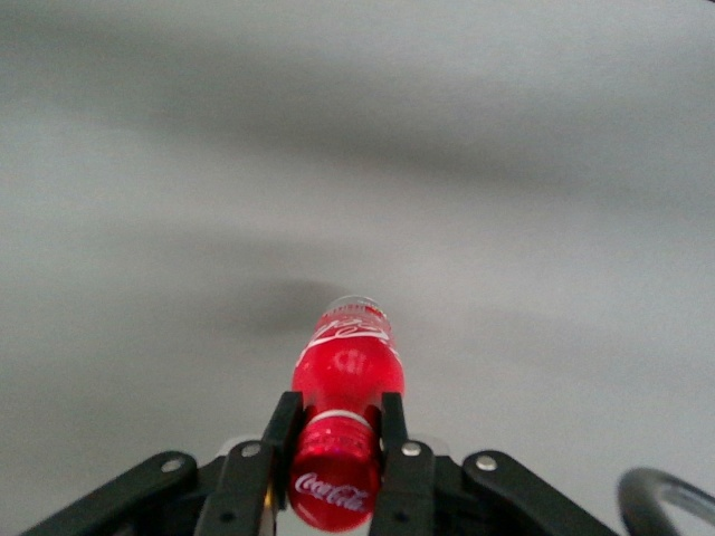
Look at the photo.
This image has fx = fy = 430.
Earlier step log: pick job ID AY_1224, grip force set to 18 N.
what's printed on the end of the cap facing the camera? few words White Coca-Cola script logo
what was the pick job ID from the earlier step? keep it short AY_1224
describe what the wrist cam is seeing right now A black two-finger gripper at the bottom of the frame is around a red Coca-Cola bottle, with the cap end toward the camera. Behind it is a plain gray surface with soft, blurry shadows. A dark curved cable or tube shows at the lower right.
What's the as-the-crow-flies distance from the point at (501, 436) to the coke bottle at (348, 362)? A rough figure will do. ~393 millimeters
What depth would a depth sensor at the camera report for the coke bottle at (348, 362)? A rough figure will do. ~157 millimeters
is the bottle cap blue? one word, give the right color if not Red
